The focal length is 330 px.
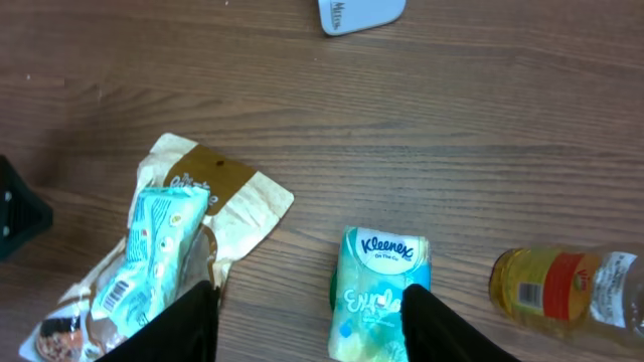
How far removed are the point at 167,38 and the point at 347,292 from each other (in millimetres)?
344

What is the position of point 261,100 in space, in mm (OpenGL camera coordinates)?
(-60, 83, -339)

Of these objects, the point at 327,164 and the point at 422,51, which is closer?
the point at 327,164

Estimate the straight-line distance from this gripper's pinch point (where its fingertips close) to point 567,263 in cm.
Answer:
18.3

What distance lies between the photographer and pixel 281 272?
29.6 centimetres

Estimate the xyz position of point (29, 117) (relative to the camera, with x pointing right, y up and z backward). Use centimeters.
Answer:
(-31.8, 6.9, -35.5)

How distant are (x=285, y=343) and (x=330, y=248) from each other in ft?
0.29

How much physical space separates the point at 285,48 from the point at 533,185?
282 millimetres

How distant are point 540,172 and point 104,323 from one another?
0.40m

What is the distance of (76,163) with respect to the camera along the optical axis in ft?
1.10

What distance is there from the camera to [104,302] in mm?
259

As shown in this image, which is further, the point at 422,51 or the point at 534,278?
the point at 422,51

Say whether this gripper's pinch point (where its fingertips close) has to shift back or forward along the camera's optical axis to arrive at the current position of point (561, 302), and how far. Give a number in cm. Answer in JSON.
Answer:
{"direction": "forward", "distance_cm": 9.5}

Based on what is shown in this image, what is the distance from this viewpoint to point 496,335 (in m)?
0.27

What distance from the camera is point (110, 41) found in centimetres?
37.1

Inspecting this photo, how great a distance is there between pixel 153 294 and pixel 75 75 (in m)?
0.28

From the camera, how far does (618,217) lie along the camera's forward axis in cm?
28.7

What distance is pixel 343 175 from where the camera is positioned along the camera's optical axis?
31.4 cm

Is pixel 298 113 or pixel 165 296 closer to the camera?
pixel 165 296

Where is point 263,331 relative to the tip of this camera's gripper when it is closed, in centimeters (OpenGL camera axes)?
(-4.9, -9.9, -19.1)

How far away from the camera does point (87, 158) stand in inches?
13.29

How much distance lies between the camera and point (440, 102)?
324mm

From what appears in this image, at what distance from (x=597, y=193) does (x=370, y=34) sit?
264 millimetres

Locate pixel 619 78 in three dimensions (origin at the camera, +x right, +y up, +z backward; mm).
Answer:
(293, 98, -316)

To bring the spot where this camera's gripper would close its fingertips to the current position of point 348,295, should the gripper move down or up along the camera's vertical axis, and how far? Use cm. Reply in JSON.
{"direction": "down", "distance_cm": 3.0}

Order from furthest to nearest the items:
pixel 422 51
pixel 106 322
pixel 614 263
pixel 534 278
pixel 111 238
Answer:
1. pixel 422 51
2. pixel 111 238
3. pixel 106 322
4. pixel 534 278
5. pixel 614 263

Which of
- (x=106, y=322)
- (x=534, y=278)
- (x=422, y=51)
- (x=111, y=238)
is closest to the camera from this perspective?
(x=534, y=278)
